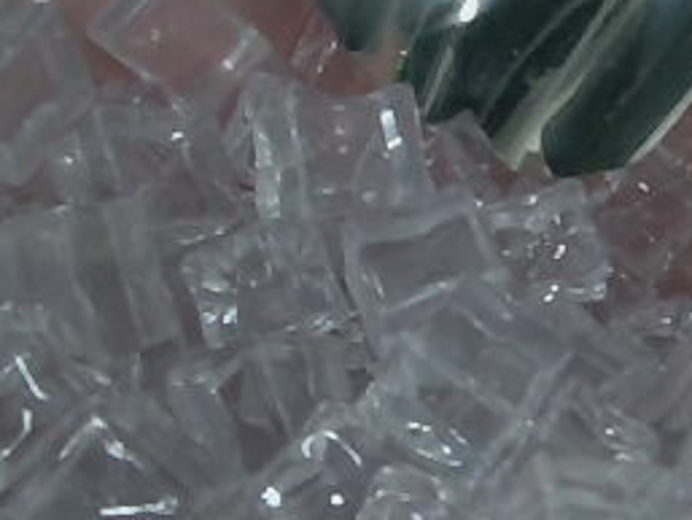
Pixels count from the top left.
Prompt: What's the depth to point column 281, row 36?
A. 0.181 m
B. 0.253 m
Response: B. 0.253 m

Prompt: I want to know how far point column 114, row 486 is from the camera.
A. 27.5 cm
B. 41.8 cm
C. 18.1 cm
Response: C. 18.1 cm

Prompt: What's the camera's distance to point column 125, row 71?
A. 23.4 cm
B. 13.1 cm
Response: A. 23.4 cm

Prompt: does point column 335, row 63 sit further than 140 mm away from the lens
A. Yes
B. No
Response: A. Yes

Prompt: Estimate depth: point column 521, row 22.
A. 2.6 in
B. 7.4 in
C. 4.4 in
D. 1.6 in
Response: B. 7.4 in

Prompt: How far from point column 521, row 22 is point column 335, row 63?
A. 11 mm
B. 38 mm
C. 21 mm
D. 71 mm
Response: D. 71 mm

